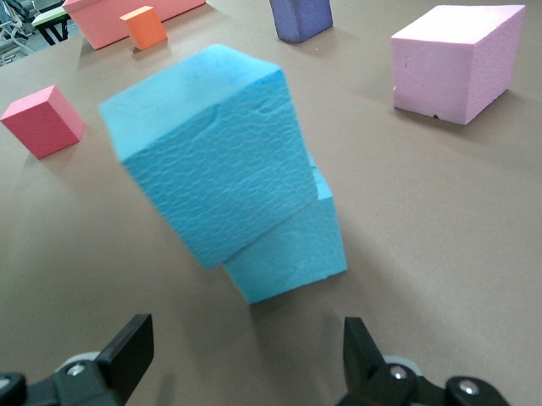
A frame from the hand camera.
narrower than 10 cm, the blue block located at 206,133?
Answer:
yep
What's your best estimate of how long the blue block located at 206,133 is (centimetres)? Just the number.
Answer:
8.3
